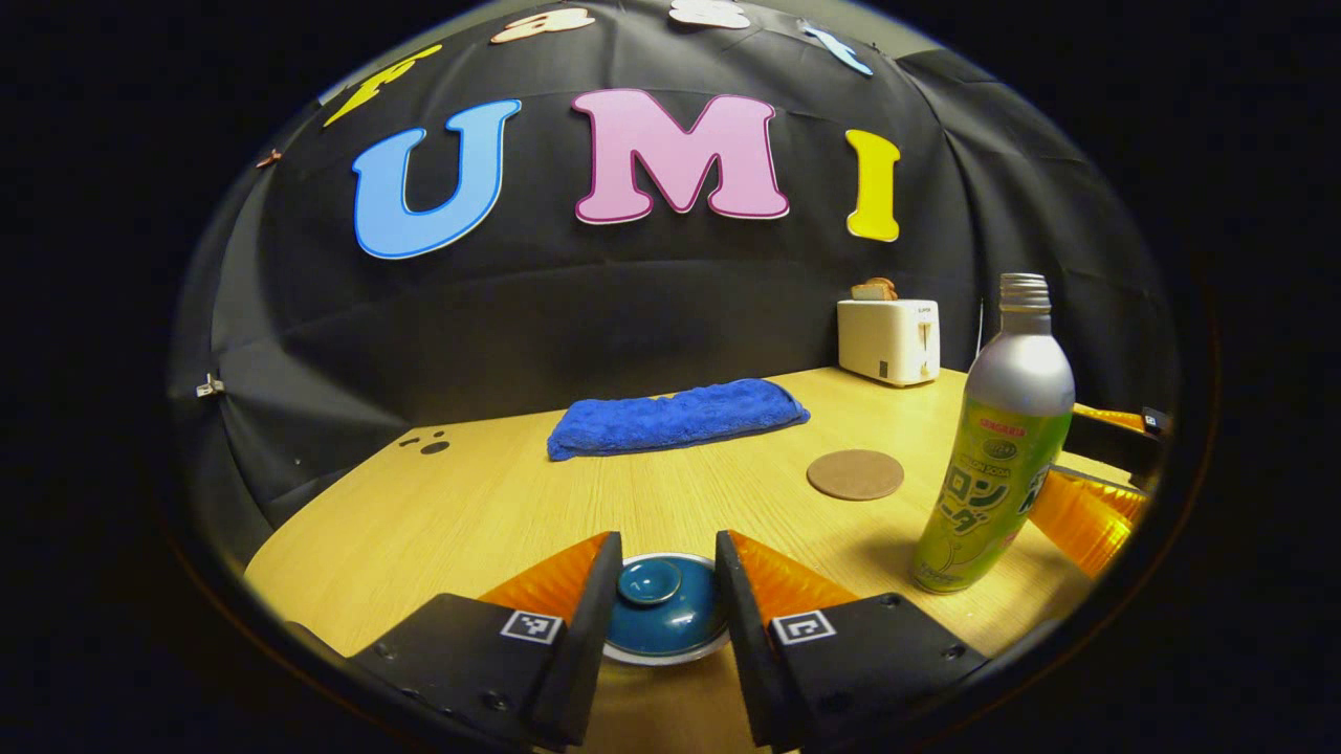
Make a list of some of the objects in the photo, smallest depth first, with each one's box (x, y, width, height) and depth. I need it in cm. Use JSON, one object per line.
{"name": "teal lidded bowl", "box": [604, 553, 125, 113], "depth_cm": 10.3}
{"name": "round cork coaster", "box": [807, 449, 97, 52], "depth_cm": 27.8}
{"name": "pink letter M", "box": [573, 89, 216, 135], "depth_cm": 40.7}
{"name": "blue towel", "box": [547, 379, 263, 82], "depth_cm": 47.3}
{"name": "white toaster", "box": [837, 300, 103, 86], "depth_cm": 49.3}
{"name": "yellow letter I", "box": [845, 130, 55, 112], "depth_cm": 54.4}
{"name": "bread slice", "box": [851, 278, 47, 23], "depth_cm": 55.1}

